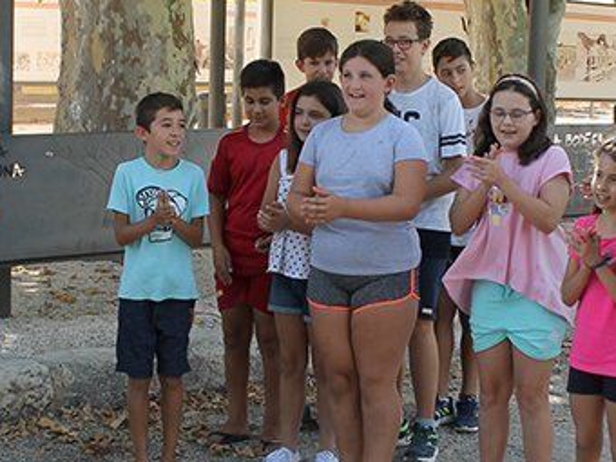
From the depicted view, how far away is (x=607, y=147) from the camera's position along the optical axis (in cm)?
587

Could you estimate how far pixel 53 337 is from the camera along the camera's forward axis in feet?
28.3

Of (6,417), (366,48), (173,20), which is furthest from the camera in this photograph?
(173,20)

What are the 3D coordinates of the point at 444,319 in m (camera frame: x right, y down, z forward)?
(0.66, 0.43, 7.69)

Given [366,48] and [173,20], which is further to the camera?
[173,20]

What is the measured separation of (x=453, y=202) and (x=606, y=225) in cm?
126

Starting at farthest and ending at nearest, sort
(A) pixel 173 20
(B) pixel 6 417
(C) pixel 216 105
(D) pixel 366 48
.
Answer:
1. (C) pixel 216 105
2. (A) pixel 173 20
3. (B) pixel 6 417
4. (D) pixel 366 48

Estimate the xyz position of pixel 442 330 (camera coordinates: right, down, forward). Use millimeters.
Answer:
(646, 477, 7671)

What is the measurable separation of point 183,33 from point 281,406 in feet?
13.1

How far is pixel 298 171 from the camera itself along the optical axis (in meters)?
6.29

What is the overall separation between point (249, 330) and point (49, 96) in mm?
15301

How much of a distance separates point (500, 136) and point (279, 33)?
715 cm

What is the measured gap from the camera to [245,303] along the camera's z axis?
279 inches

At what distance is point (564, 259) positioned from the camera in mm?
6140

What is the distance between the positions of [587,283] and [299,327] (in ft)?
4.83

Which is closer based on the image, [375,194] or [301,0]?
[375,194]

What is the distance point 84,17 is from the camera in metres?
10.1

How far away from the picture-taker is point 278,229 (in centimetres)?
652

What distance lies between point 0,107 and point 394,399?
3361mm

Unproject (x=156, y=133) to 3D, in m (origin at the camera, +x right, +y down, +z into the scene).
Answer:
(-0.62, -0.40, 6.64)

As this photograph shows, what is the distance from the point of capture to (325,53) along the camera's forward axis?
7209 millimetres

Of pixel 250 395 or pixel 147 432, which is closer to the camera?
pixel 147 432

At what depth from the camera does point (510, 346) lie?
6072mm
